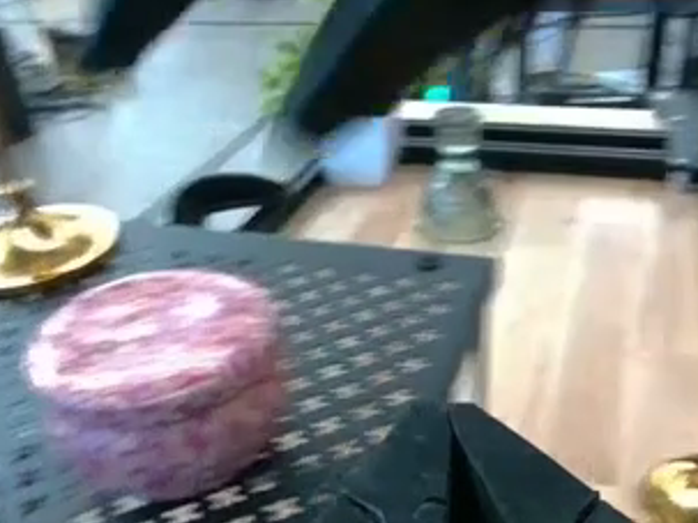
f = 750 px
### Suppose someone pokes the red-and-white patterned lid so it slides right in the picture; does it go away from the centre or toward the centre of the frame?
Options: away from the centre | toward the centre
toward the centre

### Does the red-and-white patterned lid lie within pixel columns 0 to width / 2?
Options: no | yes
yes

